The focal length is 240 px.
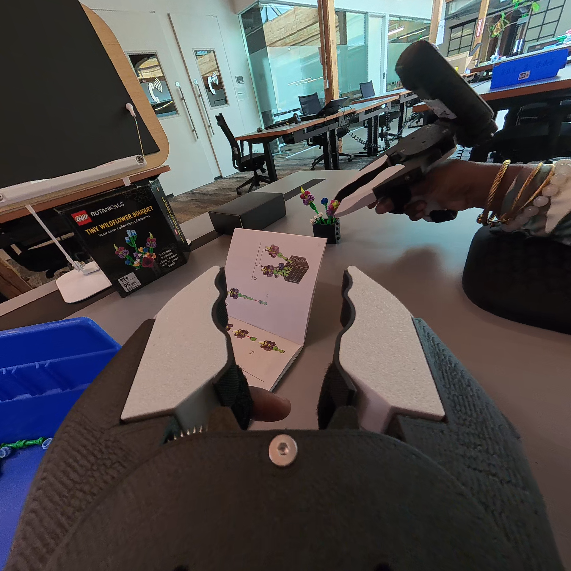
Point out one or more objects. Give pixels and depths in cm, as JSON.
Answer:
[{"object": "instruction booklet", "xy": [279, 296], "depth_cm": 23.5}]

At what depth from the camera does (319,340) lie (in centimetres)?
22.7

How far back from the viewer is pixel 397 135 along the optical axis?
412.3 centimetres

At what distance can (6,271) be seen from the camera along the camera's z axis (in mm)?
1885

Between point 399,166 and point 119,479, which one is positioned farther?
point 399,166

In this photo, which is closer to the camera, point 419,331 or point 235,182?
point 419,331

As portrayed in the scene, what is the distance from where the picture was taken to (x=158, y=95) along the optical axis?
3.857 m

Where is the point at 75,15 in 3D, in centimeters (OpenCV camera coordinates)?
(-31.5, -40.7, 36.0)

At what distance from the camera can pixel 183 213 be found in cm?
340.2

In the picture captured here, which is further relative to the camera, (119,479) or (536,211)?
(536,211)

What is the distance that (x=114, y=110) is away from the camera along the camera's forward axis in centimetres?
39.6

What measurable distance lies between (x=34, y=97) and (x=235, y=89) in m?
5.711

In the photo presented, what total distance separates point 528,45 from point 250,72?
5.268 m

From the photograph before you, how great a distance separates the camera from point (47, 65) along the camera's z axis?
1.121ft

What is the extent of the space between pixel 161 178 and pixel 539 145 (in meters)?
4.733

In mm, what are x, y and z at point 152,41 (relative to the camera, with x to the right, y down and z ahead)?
(-2010, -3673, 3611)

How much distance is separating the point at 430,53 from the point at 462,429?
0.308 metres

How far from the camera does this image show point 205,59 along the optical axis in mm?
4188
